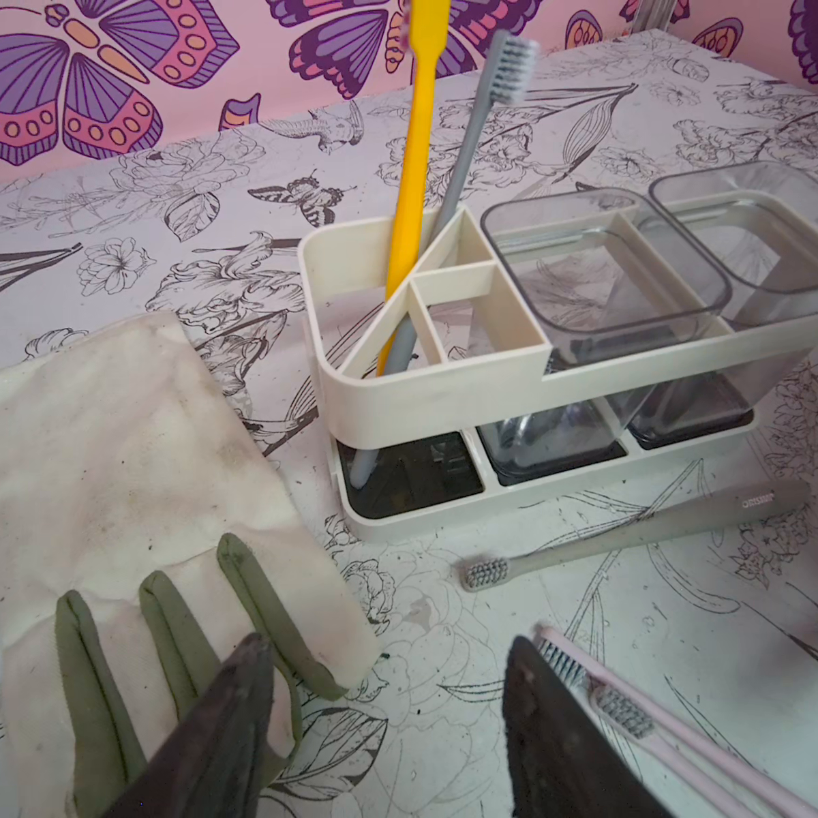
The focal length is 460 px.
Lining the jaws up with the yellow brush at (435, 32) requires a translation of 1.5 cm right and 12.1 cm up.
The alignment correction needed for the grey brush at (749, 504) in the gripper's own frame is 17.7 cm right and 5.6 cm down.
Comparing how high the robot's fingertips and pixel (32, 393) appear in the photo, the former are lower.
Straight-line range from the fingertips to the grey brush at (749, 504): 22.0 cm.
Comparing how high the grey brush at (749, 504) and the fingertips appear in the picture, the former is higher.
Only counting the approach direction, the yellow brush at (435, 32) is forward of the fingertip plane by 11.9 cm.
